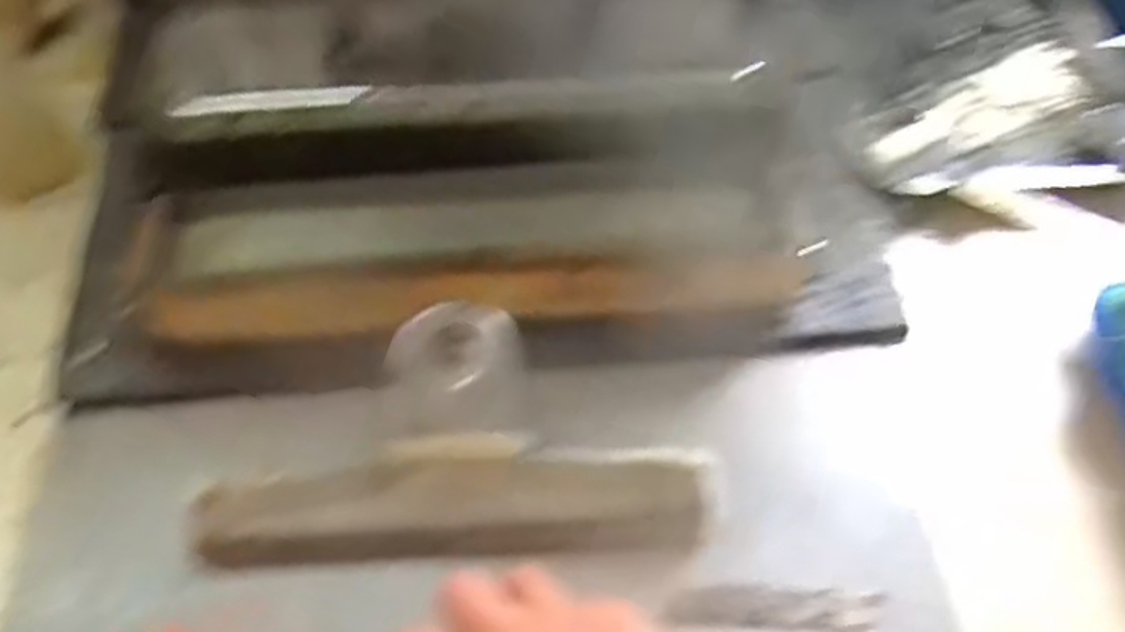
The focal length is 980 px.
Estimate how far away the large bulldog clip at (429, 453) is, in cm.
44.6
